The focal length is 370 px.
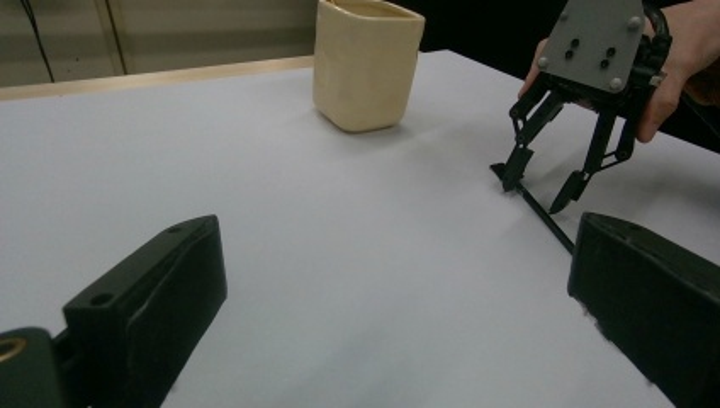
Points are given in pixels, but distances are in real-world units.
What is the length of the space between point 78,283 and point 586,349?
283 millimetres

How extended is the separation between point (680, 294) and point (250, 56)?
5.672 ft

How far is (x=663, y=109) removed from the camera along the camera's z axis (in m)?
0.258

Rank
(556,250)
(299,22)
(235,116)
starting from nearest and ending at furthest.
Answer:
(556,250) < (235,116) < (299,22)

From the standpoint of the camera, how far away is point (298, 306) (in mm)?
204

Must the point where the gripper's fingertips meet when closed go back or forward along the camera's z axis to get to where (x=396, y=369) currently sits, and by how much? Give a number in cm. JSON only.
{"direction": "forward", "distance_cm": 6.9}

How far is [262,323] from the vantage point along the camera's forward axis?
0.633ft

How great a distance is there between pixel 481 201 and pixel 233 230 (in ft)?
0.653

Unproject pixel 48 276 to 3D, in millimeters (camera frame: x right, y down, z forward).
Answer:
(-168, 39, 197)

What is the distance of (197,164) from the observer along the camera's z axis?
29.7 centimetres

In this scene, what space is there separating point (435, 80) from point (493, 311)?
0.405 metres

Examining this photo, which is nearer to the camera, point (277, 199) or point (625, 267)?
point (625, 267)

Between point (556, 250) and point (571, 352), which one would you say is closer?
point (571, 352)

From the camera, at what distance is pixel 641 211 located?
33.3cm

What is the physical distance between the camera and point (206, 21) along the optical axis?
4.540 ft

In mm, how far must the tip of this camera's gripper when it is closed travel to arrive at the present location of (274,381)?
106

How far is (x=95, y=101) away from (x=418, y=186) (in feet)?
1.050

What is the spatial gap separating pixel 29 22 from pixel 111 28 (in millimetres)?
204

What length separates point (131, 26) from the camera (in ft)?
4.039

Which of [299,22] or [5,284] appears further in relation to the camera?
[299,22]

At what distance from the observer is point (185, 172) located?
0.286 meters

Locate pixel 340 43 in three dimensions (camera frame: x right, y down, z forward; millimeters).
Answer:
(-18, -142, 324)

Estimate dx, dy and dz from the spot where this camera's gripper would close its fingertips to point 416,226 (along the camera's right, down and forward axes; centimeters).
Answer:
(3.2, 0.9, 15.9)

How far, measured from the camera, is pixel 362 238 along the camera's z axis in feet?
0.836

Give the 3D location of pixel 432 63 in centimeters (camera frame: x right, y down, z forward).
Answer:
(11.9, -23.4, 61.1)

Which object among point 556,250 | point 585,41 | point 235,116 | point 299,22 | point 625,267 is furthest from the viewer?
point 299,22

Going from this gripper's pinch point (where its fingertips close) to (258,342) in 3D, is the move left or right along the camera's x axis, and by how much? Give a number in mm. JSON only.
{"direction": "left", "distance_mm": 60}
